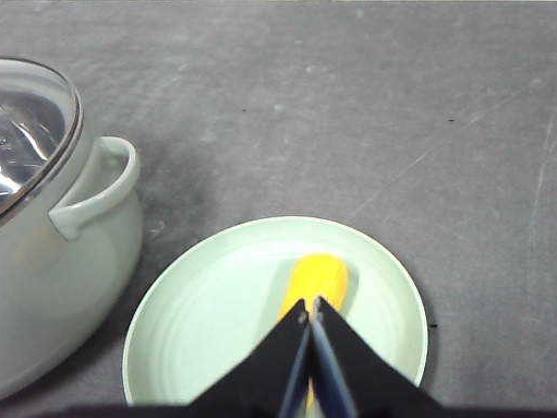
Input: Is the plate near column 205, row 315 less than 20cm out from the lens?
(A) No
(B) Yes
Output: (A)
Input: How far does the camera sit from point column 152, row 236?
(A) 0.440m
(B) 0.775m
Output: (A)
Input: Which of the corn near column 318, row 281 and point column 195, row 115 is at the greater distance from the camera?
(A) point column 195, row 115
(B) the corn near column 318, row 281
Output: (A)
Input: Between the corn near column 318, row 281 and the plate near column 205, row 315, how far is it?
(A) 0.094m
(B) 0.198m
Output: (A)
